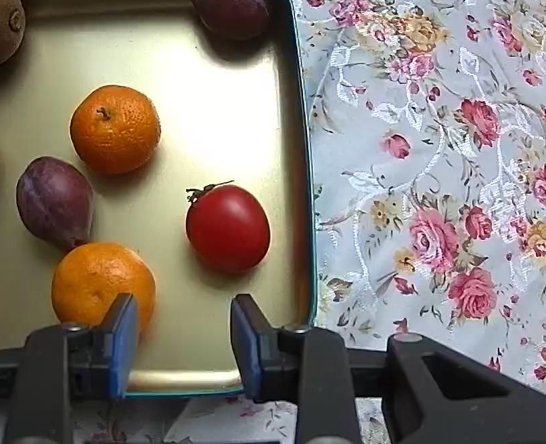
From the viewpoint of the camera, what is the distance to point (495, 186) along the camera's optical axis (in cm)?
25.5

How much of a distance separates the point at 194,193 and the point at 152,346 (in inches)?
2.83

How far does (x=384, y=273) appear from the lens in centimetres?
23.8

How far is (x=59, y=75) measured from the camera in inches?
9.67

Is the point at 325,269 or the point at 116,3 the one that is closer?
the point at 325,269

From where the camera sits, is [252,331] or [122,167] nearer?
[252,331]

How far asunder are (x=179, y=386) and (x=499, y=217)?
0.594 ft

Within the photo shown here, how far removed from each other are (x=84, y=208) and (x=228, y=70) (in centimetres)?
10.5

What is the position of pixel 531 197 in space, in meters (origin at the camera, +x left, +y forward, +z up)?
(-0.145, 0.255, 0.011)

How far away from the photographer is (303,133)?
0.22 meters

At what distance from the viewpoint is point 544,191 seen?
10.09 inches

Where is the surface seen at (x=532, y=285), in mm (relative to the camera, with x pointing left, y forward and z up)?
(-140, 243, -35)

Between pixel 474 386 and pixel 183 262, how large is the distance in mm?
169

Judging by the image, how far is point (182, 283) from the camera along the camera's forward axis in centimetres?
22.8

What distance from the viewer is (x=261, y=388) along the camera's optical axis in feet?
0.32

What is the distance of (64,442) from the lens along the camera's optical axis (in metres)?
0.06

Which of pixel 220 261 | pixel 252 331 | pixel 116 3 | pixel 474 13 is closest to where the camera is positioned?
pixel 252 331

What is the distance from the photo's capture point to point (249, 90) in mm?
253

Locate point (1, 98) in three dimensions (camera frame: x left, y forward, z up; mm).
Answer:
(146, 240, 66)

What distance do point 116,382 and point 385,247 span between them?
170 mm

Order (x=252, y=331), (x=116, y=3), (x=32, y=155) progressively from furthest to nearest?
(x=116, y=3)
(x=32, y=155)
(x=252, y=331)

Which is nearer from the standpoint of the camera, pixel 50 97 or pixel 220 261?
pixel 220 261

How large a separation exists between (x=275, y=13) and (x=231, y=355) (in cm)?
17.3
